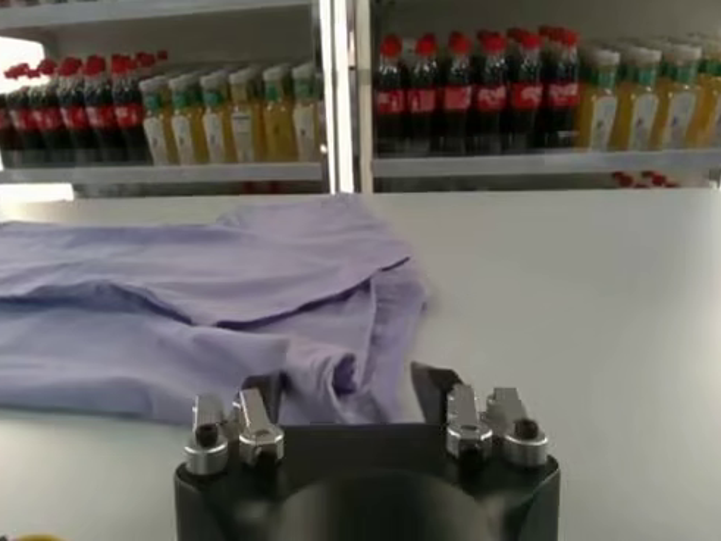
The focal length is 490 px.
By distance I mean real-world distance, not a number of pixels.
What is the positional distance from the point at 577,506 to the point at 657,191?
1.549 ft

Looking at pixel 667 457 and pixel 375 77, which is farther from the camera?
pixel 375 77

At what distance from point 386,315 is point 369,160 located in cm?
77.1

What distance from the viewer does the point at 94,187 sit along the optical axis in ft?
4.63

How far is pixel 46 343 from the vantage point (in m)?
0.32

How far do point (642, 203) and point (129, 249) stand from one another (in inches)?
21.07

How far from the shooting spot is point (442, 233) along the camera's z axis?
1.580 ft

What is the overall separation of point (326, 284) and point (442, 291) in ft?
0.29

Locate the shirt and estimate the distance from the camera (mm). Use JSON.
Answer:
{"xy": [143, 303], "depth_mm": 357}

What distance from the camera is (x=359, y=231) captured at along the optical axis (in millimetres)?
489

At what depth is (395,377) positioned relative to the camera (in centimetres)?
28.5

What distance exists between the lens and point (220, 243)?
0.47 metres

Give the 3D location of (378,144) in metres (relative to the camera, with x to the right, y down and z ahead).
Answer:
(0.037, -0.279, 1.089)

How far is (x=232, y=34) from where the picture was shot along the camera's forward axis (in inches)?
52.31

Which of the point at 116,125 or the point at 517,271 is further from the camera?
the point at 116,125

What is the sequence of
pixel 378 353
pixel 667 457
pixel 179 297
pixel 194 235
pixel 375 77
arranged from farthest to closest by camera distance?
pixel 375 77, pixel 194 235, pixel 179 297, pixel 378 353, pixel 667 457

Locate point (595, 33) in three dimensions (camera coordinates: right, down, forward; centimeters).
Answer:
(59.2, -59.9, 125.8)

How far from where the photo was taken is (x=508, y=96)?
3.368 feet
